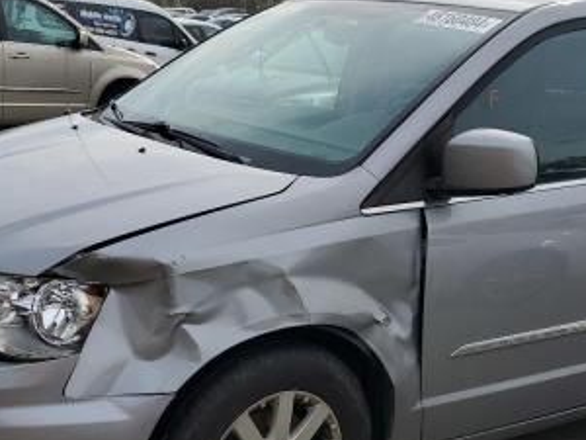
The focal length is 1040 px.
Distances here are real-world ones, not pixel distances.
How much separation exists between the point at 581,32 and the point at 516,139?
0.74 metres

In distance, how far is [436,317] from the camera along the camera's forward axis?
3094mm

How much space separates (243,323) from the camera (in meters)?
2.70

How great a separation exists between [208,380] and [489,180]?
978 mm

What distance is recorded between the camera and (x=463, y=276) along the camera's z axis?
3116 millimetres

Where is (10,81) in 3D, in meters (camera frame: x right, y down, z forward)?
(-2.93, -1.43, 11.12)

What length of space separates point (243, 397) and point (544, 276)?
1136 millimetres

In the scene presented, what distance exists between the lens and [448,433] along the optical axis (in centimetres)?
327

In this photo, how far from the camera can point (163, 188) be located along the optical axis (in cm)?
290

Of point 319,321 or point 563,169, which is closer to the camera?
point 319,321

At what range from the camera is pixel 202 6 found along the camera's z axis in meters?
76.2

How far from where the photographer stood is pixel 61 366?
2539 millimetres

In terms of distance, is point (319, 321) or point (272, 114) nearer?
point (319, 321)

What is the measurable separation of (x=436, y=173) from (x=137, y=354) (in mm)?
1058

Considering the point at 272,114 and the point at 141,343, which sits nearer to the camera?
the point at 141,343

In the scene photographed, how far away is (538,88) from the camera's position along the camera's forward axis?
337 centimetres

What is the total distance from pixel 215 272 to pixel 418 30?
4.38 ft

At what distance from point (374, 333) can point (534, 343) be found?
68 cm

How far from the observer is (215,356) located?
8.75 feet

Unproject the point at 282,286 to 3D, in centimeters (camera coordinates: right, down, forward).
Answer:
(-3, 18, 277)

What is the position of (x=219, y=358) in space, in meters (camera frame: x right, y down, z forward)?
(-0.19, 0.36, 2.71)
